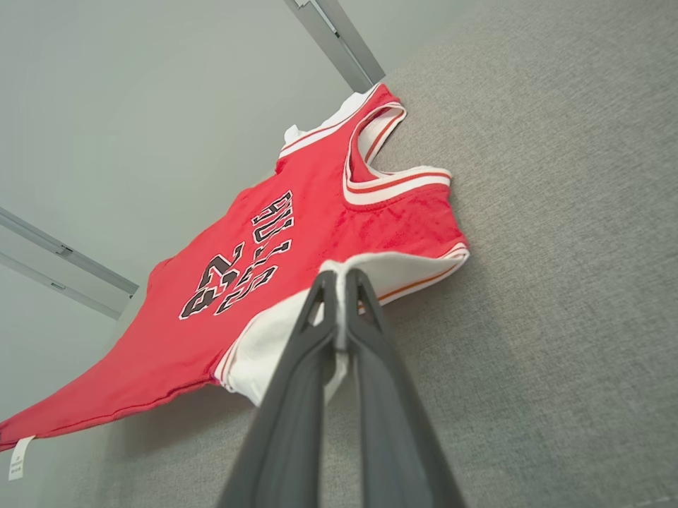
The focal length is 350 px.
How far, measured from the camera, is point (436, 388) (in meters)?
0.176

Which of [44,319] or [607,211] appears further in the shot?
[44,319]

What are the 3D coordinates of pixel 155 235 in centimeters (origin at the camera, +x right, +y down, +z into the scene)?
(-50.3, -5.1, 92.6)

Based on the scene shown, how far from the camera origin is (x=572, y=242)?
0.544 feet

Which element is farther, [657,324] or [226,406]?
[226,406]

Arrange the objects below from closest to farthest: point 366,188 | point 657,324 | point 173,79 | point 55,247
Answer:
point 657,324
point 366,188
point 173,79
point 55,247

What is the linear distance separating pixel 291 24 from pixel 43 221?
811 mm

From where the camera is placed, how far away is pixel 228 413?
26.5cm

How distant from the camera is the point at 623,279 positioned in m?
0.148

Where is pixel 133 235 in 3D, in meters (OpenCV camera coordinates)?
(-0.561, -0.051, 0.923)

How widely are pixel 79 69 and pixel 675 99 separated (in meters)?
0.842

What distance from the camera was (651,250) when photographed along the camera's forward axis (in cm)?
14.6

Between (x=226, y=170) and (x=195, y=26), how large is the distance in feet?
0.952

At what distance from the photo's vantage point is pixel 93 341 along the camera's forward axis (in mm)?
944

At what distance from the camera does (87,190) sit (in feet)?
2.651

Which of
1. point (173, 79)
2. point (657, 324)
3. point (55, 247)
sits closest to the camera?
point (657, 324)

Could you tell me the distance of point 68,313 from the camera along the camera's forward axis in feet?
3.033

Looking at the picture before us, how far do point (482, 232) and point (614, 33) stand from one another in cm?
15.5

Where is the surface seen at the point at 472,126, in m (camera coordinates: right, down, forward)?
(0.093, -0.089, 0.245)

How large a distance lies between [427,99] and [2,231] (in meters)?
1.118

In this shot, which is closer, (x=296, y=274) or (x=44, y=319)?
(x=296, y=274)

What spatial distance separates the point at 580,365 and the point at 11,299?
1161mm

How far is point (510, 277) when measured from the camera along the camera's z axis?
17.6cm
